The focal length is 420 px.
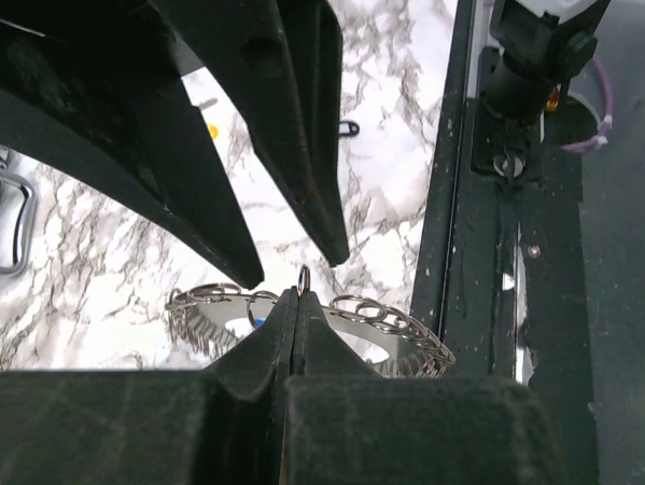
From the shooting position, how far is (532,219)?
412 millimetres

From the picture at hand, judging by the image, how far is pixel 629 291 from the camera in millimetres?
380

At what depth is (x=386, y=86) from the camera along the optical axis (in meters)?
0.49

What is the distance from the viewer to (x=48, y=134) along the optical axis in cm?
9.1

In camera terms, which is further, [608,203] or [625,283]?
[608,203]

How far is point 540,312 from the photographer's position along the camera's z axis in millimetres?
366

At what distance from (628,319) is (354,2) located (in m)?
0.49

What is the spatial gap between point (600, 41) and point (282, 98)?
0.63 metres

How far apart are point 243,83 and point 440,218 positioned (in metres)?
0.35

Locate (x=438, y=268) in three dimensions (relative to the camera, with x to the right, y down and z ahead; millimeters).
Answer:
(107, 24, 388)

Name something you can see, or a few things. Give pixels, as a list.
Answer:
- keyring [396, 329]

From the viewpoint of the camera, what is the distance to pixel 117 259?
0.37m

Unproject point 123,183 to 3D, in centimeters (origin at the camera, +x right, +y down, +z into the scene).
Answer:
(-5.1, -1.5, 10.8)

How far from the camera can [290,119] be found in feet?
0.33

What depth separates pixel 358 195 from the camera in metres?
0.42

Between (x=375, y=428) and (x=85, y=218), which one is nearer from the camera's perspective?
(x=375, y=428)

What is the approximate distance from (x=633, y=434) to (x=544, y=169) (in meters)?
0.26
